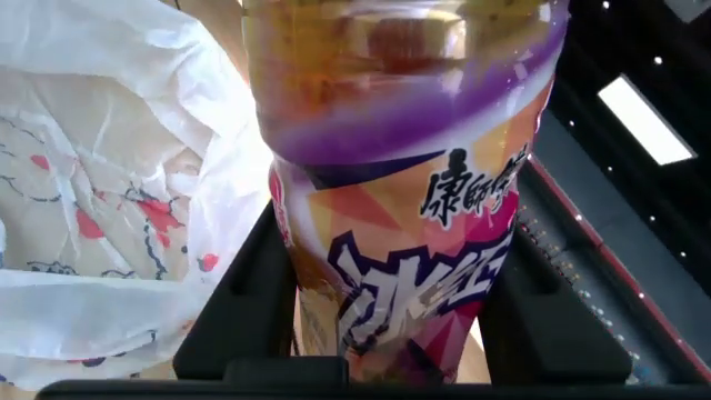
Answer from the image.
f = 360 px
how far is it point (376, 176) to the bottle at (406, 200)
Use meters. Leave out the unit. 0.007
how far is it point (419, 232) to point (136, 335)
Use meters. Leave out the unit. 0.202
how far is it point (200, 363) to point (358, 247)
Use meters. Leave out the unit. 0.035
